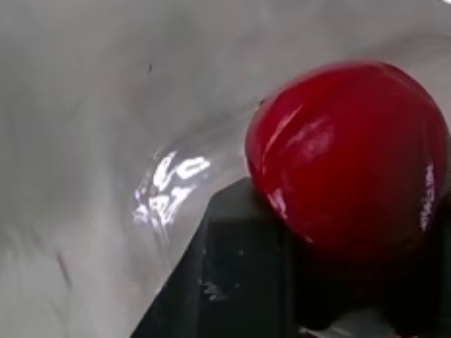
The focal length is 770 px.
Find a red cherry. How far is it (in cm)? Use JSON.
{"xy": [348, 150], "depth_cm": 7.6}
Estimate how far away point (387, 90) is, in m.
0.080
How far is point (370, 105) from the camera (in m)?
0.078
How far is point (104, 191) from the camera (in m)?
0.214
